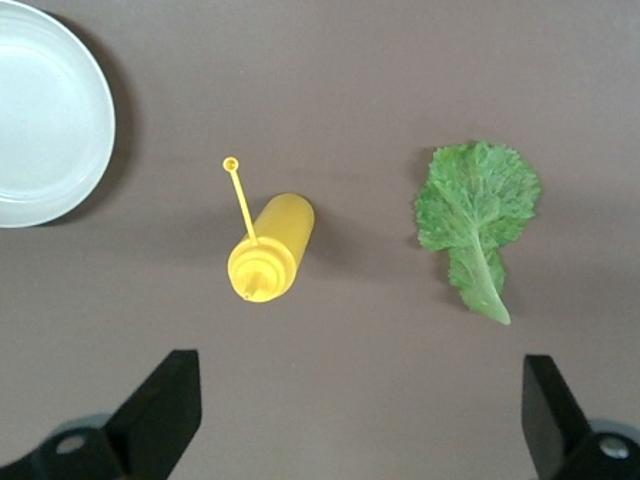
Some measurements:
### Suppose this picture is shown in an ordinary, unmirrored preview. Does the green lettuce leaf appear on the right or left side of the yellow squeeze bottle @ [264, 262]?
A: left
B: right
B

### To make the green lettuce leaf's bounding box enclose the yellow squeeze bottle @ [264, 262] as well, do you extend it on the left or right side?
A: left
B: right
A

